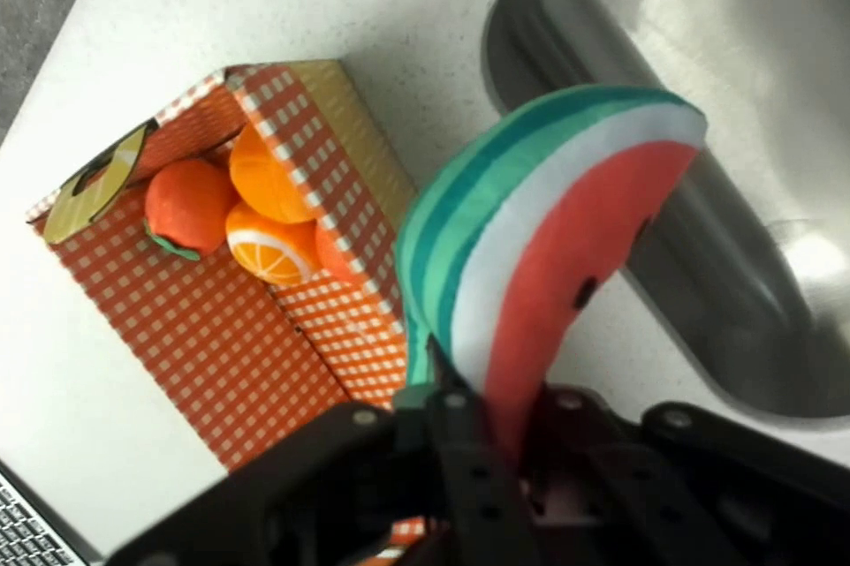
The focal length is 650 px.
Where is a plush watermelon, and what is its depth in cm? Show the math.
Location: (531, 213)
Endpoints: (448, 358), (611, 86)
Size in pixels = sqrt((611 - 448)^2 + (358 - 86)^2) = 317 px
True size ≈ 6.3 cm
Distance from the camera = focal length * true size / size in pixels = 650 * 6.3 / 317 = 12.9 cm
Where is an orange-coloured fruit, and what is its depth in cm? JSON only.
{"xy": [272, 246], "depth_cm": 34.3}
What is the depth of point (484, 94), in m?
0.300
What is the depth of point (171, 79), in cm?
37.3
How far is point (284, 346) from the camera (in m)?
0.436
